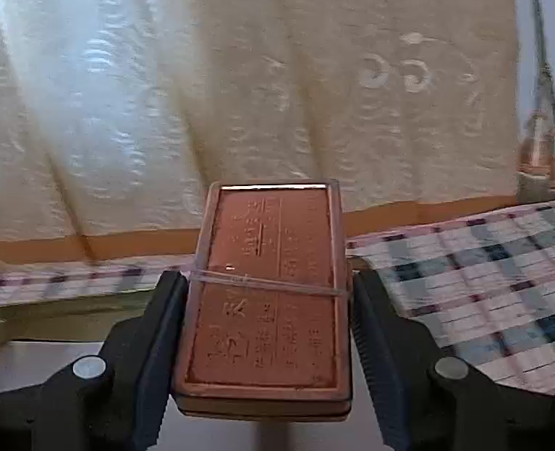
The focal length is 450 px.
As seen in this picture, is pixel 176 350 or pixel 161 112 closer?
pixel 176 350

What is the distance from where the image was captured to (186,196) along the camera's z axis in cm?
40.8

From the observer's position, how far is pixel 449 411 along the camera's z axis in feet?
0.240

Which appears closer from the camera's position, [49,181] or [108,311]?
[108,311]

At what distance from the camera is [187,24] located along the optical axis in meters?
0.344

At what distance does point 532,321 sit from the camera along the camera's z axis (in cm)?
27.3

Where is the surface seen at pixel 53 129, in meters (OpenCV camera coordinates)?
(-0.213, -0.087, 0.378)

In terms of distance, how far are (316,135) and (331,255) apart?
0.901 feet

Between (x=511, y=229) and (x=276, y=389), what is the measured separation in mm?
364

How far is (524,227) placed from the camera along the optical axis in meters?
0.381

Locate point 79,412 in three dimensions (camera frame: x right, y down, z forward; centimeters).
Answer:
(-3.4, 3.4, 6.9)

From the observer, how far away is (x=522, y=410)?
0.071m

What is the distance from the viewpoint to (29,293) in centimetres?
40.1

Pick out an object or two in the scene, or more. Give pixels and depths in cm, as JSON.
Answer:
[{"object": "copper tin", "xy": [265, 306], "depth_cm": 11.1}]

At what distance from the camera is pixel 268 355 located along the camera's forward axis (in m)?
0.102

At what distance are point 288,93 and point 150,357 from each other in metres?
0.311

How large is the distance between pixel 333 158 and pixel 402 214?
0.301 ft

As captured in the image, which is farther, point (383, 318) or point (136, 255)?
point (136, 255)
